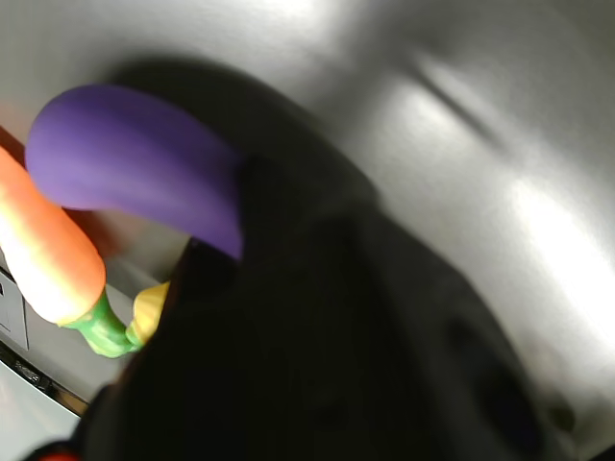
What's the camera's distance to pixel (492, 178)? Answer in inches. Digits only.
4.5

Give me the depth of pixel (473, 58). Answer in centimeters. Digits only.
9.2

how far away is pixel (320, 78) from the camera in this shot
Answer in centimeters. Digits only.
10.4

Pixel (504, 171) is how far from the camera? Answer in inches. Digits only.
4.4

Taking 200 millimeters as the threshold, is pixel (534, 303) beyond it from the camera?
Nope

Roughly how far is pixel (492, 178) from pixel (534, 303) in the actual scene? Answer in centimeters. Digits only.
6.7

